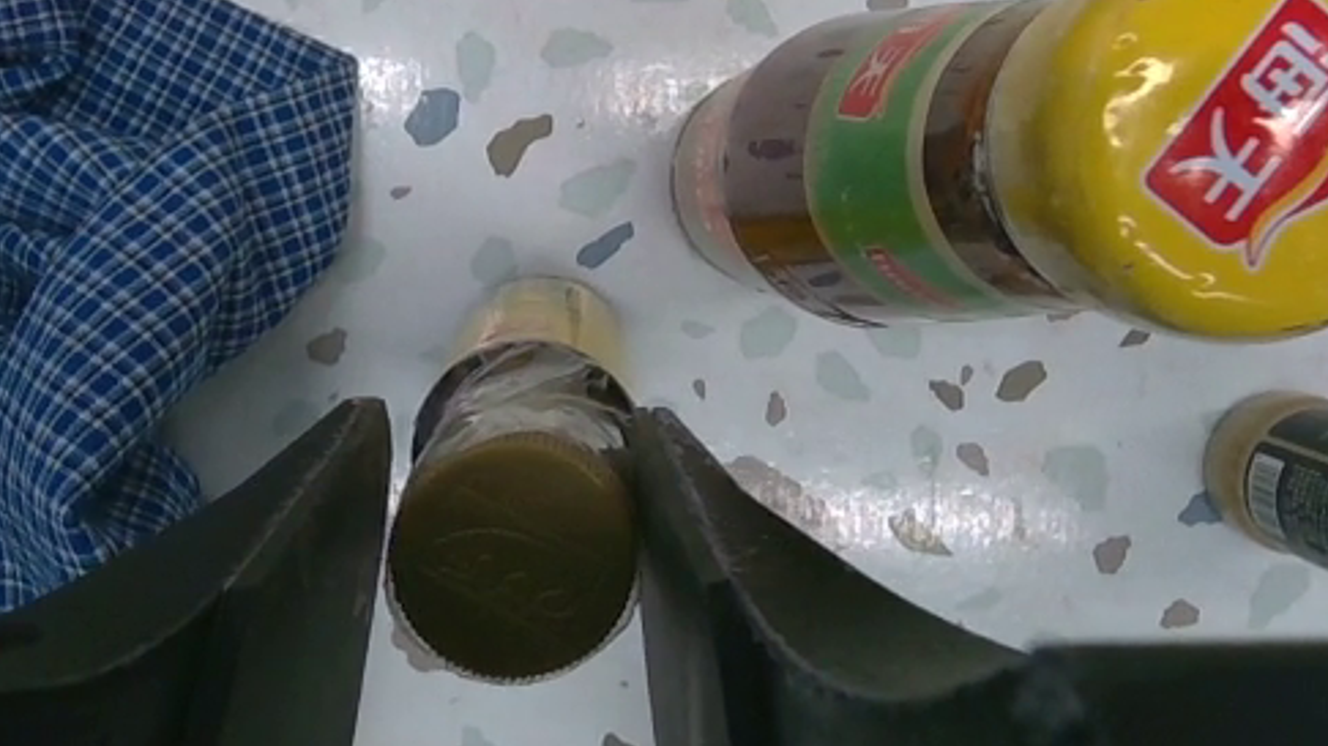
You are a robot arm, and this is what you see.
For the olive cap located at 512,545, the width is 3 centimetres.
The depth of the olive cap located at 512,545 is 12 centimetres.
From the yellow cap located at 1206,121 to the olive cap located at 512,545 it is 8 centimetres.
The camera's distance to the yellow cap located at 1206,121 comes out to 8 centimetres.
